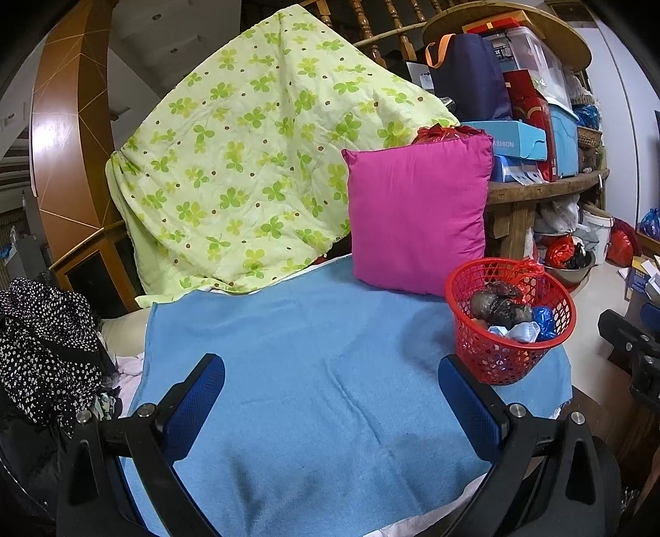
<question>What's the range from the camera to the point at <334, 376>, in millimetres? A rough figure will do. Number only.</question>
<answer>442</answer>
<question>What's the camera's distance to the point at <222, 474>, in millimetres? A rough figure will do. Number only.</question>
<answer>294</answer>
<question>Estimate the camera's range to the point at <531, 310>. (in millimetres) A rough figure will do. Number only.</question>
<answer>279</answer>
